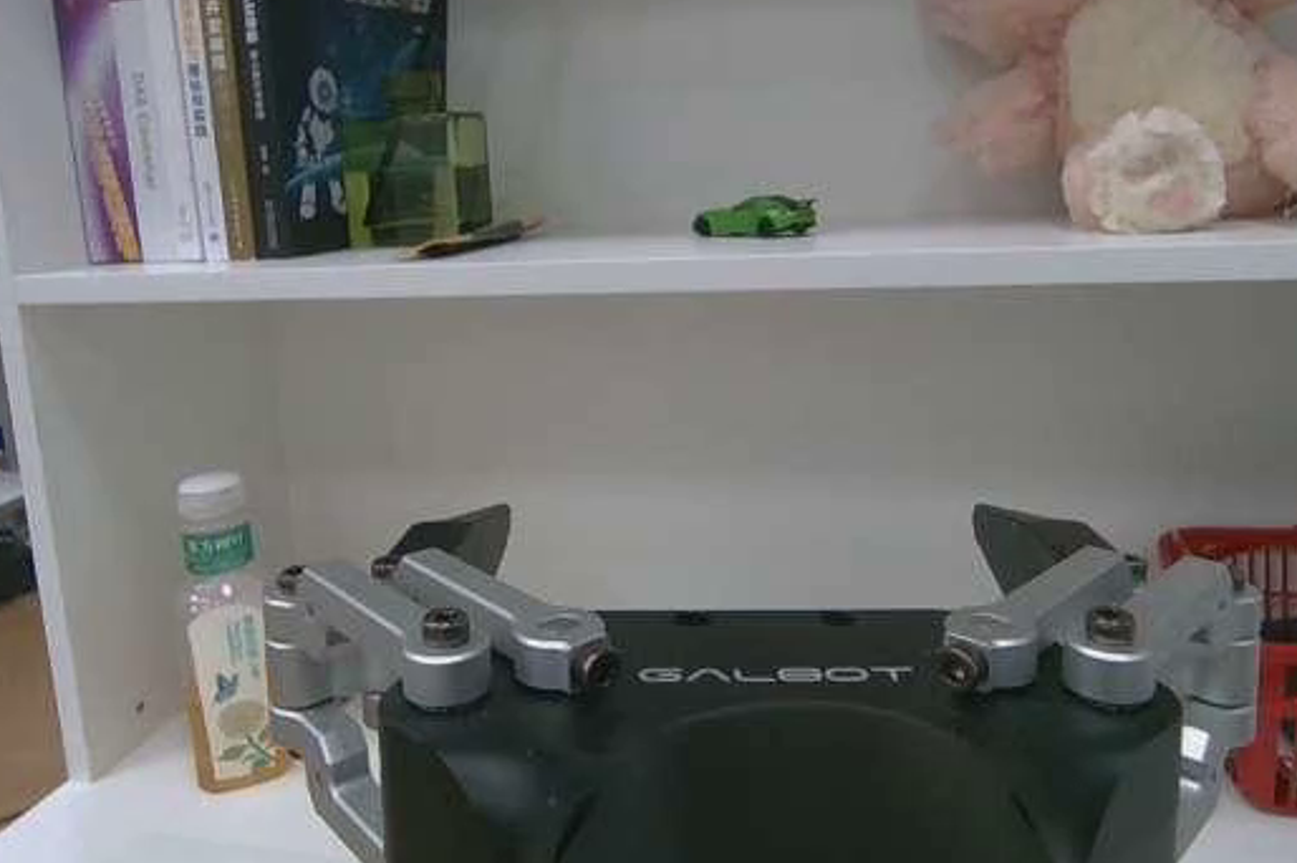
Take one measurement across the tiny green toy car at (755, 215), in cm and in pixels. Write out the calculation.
True span ~ 7.7 cm
Edges: (697, 215), (816, 215)
Span in the image = 816 - 697 = 119 px
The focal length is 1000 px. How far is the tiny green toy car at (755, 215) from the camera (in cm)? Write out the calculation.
Distance = focal length * true span / span in the image = 1000 * 7.7 / 119 = 64.7 cm
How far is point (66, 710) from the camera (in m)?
0.66
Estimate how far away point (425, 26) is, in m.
0.75
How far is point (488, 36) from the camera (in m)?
0.78
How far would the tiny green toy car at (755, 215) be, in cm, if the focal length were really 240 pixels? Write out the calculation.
Distance = focal length * true span / span in the image = 240 * 7.7 / 119 = 15.5 cm
